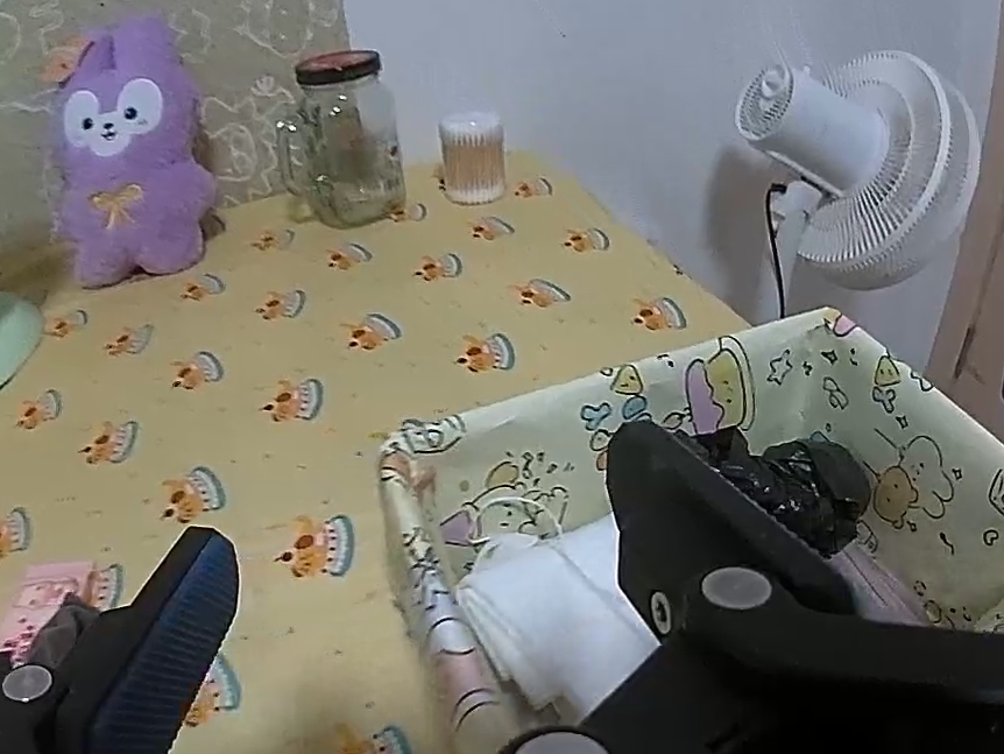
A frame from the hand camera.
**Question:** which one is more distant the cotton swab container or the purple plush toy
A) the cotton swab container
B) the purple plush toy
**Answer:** A

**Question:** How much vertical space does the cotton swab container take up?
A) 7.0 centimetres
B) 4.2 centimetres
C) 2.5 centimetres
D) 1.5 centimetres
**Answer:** A

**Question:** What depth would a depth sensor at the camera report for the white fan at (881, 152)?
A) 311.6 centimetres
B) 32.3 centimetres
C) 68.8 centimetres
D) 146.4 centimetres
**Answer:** C

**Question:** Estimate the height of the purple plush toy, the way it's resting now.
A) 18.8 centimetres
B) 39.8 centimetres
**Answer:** A

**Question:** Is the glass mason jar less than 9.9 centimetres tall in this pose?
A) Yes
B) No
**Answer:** B

